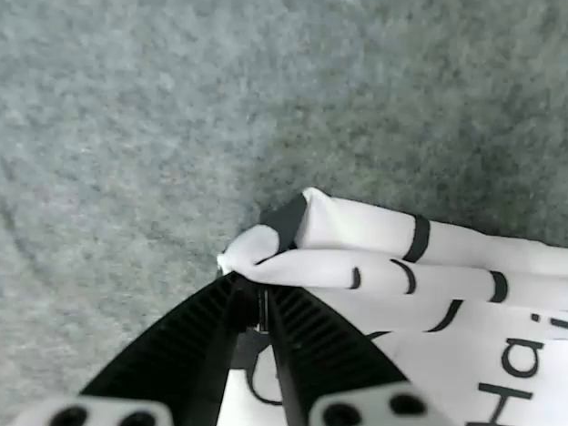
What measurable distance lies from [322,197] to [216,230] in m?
0.032

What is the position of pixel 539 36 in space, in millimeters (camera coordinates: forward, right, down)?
(98, 60, -41)

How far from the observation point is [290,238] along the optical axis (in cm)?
11.2

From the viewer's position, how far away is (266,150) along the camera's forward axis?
10.8 centimetres

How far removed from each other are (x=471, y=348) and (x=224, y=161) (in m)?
0.092

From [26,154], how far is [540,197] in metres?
0.139

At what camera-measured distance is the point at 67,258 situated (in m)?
0.120

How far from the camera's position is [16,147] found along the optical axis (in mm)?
106

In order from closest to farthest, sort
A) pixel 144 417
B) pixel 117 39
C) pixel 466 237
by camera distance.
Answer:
1. pixel 144 417
2. pixel 117 39
3. pixel 466 237

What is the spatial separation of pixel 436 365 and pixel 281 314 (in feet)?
0.191

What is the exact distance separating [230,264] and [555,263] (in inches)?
3.61

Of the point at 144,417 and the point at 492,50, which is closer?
the point at 144,417

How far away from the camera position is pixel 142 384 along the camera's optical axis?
8.2 cm

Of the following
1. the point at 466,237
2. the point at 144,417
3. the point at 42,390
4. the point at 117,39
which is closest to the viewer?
the point at 144,417

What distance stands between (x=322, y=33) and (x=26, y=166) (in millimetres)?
83

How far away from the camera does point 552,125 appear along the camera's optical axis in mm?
108

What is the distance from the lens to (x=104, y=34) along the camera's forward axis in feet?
0.312

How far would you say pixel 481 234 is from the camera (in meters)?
0.118

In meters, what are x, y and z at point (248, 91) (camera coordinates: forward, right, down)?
(0.102, -0.009, -0.030)

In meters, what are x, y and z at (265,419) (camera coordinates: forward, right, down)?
(0.135, -0.006, 0.067)

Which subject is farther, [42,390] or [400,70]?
[42,390]

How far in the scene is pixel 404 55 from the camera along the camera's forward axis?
0.100m

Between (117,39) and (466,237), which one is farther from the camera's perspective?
(466,237)
